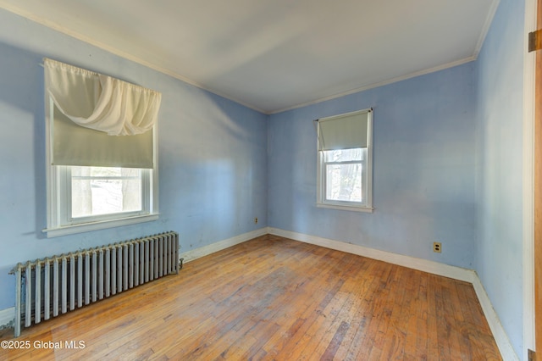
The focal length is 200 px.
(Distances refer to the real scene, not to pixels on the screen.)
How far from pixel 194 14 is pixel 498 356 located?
3.54 meters

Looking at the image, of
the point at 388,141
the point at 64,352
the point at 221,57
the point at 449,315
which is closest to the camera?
the point at 64,352

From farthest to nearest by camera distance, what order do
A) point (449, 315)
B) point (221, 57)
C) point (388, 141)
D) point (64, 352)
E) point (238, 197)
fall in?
point (238, 197), point (388, 141), point (221, 57), point (449, 315), point (64, 352)

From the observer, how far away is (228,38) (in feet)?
6.73

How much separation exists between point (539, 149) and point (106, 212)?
3.51 metres

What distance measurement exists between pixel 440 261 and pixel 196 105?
400cm

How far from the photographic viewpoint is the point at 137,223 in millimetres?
2438

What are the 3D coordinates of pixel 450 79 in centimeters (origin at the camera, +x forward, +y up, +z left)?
(248, 127, -225)

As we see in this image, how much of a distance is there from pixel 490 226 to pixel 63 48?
170 inches

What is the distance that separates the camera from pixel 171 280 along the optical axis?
2.42 m

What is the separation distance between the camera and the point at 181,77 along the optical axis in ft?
9.25

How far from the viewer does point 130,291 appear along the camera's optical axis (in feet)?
7.17

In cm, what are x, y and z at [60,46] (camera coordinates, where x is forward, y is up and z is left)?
(192, 130, 203)

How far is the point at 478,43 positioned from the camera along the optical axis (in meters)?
2.10

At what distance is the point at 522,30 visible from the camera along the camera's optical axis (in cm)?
118

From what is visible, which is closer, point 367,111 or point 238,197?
point 367,111

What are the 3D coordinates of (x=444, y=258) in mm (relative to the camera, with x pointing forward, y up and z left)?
(2521, -983, -2198)

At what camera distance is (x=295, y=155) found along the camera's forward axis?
397 cm

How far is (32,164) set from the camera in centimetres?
179

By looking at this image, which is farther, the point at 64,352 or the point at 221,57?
the point at 221,57

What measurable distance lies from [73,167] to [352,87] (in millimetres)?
3750

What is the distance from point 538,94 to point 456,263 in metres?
2.22

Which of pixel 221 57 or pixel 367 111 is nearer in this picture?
pixel 221 57
